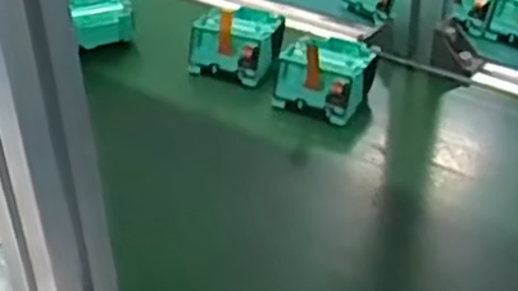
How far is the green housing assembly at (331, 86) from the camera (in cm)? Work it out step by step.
Edge pixels: (278, 59), (370, 88)
Actual size ≈ 8.6 cm
Size in pixels = √((370 - 278)² + (88 - 59)²) = 96 px
Focal length ≈ 820 px
Depth = focal length × actual size / size in pixels = 820 × 8.6 / 96 = 73.5 cm
